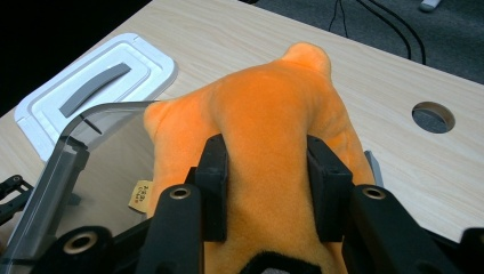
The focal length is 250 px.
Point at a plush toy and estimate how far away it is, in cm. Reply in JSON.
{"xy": [273, 104], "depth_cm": 9.3}
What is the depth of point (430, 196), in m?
0.274
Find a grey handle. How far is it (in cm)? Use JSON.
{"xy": [120, 70], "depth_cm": 41.3}
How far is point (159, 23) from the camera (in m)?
0.482
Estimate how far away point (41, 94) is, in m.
0.411
